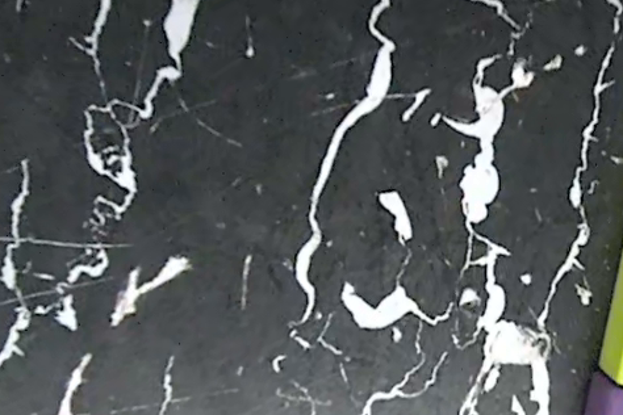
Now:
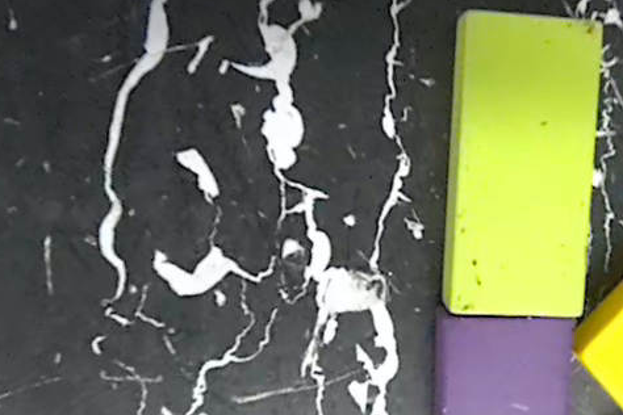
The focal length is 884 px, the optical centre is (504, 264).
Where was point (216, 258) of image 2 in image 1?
[399, 296]
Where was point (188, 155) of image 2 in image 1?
[389, 197]
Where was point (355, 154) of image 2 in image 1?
[541, 217]
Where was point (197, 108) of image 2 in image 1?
[405, 154]
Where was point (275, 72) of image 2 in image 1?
[481, 131]
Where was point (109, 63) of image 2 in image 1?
[332, 101]
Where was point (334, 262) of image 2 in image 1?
[506, 315]
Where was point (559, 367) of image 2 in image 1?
out of view
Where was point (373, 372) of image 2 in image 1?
out of view
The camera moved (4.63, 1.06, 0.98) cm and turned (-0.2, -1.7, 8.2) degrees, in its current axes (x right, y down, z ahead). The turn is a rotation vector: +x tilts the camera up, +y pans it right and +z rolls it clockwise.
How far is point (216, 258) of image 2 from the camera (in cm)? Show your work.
Same point in image 1: (399, 296)
Lens distortion: small
Without the rotation = (399, 296) rotated by (0.2, 1.7, -8.2) degrees = (431, 306)
Parallax in x = 431 - 216 = 215 px
Pixels from centre = 431 - 504 = -73 px
Depth = (focal length · move right - pixels from centre · move ahead) / parallax = (884 · 4.63 - (-73) · 0.98) / 215 = (4092.92 - (-71.54)) / 215 = 4164.46 / 215 = 19.4 cm
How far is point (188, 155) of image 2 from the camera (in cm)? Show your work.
Same point in image 1: (389, 197)
Lens distortion: small, but non-square pixels can throw off triangulation
Depth by eye ≈ 19.1 cm
